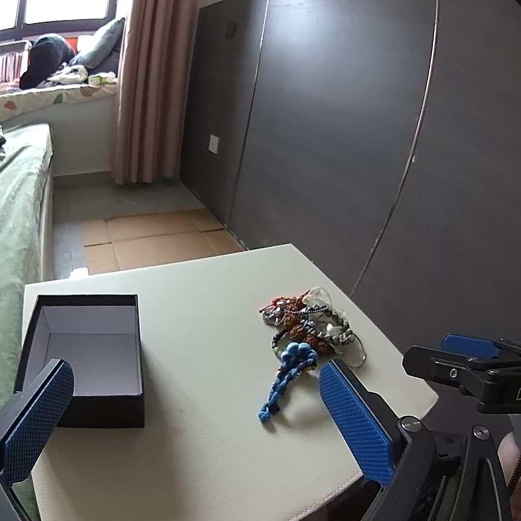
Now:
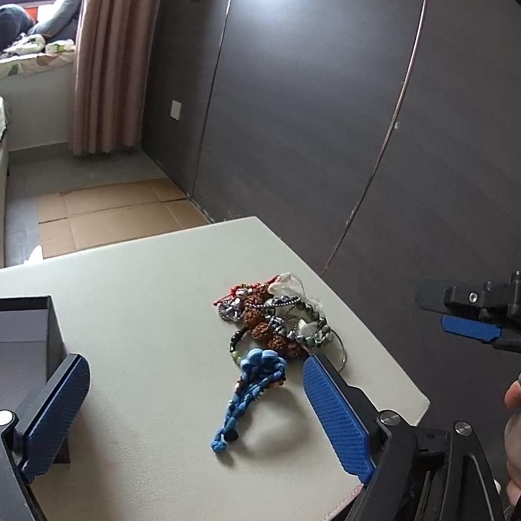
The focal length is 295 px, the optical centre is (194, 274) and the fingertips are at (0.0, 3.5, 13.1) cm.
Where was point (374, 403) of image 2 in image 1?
[393, 409]
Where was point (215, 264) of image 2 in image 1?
[255, 282]
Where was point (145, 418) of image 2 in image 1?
[205, 394]
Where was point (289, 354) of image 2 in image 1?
[319, 349]
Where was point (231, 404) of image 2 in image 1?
[274, 385]
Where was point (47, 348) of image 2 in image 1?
[136, 339]
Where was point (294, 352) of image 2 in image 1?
[323, 348]
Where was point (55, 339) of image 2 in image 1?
[137, 333]
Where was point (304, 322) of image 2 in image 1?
[331, 325]
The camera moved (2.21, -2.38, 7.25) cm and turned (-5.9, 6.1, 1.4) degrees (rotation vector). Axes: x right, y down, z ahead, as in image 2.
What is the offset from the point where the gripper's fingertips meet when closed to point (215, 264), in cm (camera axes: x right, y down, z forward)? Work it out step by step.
In image 1: (255, 282)
Lens distortion: too large to triangulate
Depth ≈ 34.9 cm
Right of the camera = (x − centre x) × depth ÷ focal length = (215 − 194) × 34.9 ÷ 295 = 2.5 cm
Down from the camera = (y − centre y) × depth ÷ focal length = (264 − 274) × 34.9 ÷ 295 = -1.2 cm
Offset = (right, down, depth) − fingertips = (2.5, -1.2, 34.9) − (0.0, 3.5, 13.1) = (2.5, -4.7, 21.8) cm
Would closing now pinch that exact spot? no
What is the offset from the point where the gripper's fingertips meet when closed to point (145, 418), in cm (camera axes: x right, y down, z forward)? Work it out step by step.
In image 1: (205, 394)
Lens distortion: too large to triangulate
Depth ≈ 20.6 cm
Right of the camera ≈ -3.8 cm
Down from the camera ≈ 11.1 cm
Offset = (right, down, depth) − fingertips = (-3.8, 11.1, 20.6) − (0.0, 3.5, 13.1) = (-3.8, 7.6, 7.5) cm
Would closing now pinch that exact spot? no
